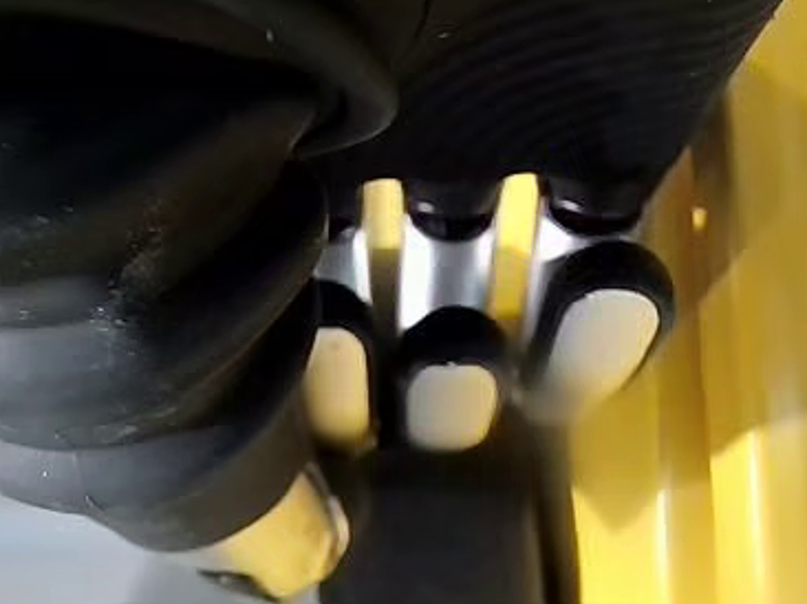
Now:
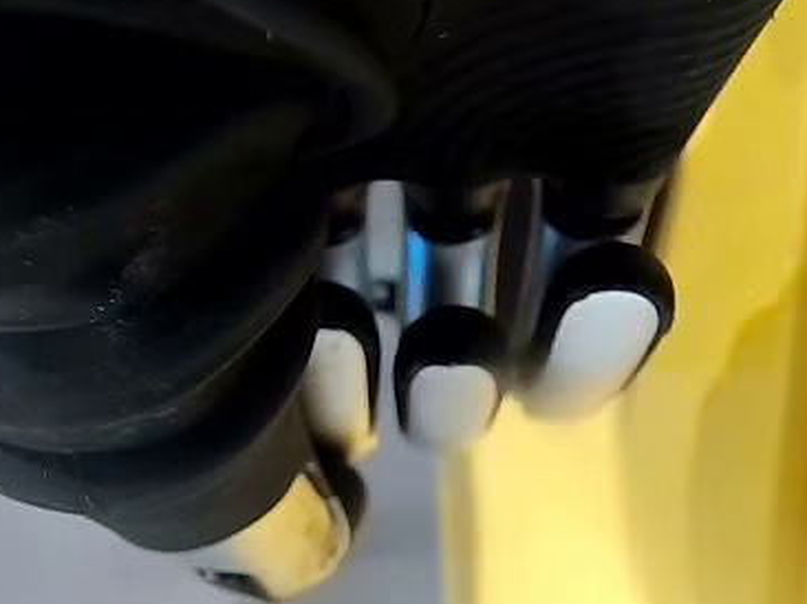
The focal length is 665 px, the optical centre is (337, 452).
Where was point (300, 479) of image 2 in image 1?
on the gripper
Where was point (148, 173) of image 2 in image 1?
on the gripper
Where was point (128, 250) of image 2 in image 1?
on the gripper
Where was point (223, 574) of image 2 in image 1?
on the gripper
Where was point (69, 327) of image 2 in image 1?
on the gripper
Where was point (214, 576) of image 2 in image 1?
on the gripper
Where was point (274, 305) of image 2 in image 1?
on the gripper
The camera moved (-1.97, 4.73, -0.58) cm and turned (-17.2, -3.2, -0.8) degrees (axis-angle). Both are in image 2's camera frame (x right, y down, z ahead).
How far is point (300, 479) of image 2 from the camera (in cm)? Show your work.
In image 1: it moves with the camera, so can't triangulate
Estimated depth ≈ 10.6 cm
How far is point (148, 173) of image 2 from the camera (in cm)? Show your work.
In image 1: it moves with the camera, so can't triangulate
Estimated depth ≈ 4.9 cm
